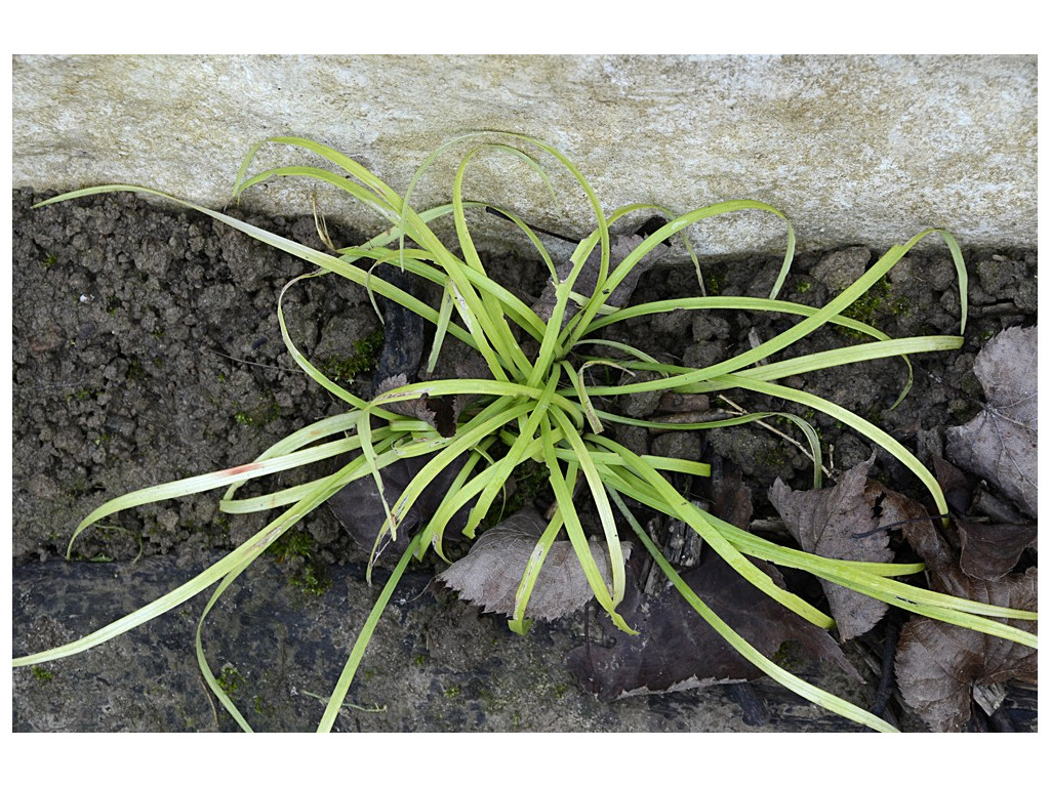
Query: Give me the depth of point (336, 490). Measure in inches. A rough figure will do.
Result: About 17 inches from the camera.
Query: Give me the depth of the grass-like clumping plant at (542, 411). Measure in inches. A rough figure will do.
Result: About 16 inches from the camera.
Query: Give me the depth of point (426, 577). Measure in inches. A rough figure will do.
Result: About 17 inches from the camera.
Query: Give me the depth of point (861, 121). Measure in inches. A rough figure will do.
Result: About 15 inches from the camera.
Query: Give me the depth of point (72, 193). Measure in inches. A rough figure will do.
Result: About 17 inches from the camera.
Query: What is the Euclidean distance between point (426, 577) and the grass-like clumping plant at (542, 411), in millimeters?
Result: I get 99 millimeters.
